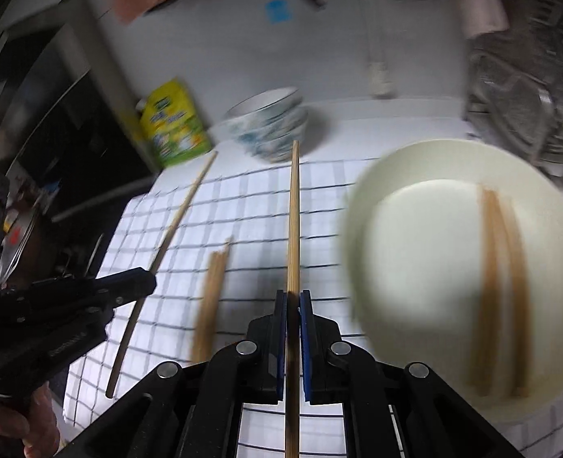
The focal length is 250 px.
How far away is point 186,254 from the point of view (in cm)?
33.4

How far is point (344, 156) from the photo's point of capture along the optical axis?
38.0 cm

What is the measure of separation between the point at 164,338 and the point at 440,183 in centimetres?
39.5

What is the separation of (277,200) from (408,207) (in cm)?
17.4

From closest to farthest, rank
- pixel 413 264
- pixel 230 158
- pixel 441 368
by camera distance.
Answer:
1. pixel 441 368
2. pixel 413 264
3. pixel 230 158

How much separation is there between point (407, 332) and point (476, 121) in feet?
1.418

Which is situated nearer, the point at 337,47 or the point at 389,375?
the point at 389,375

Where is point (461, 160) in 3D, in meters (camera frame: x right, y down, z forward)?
(0.219, -0.087, 0.240)

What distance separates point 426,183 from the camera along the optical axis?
0.270 m

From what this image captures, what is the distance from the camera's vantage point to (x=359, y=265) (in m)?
0.233

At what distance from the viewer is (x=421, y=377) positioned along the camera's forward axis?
0.057 metres

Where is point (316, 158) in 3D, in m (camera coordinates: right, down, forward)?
(0.056, -0.115, 0.391)

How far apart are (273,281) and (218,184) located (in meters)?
0.195

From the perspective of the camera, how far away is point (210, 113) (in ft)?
1.526

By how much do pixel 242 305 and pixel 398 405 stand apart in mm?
225

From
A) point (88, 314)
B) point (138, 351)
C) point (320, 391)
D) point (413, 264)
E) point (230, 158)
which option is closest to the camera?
point (320, 391)

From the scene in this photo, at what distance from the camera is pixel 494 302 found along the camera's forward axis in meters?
0.163

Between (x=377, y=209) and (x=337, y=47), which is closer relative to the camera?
(x=377, y=209)

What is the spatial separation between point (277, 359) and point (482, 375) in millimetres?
195

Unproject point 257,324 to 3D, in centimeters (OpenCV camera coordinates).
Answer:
(-1.0, 3.8, 9.4)

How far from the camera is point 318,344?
8.0 centimetres

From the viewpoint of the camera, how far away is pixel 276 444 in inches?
6.50

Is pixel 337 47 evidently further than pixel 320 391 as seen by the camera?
Yes
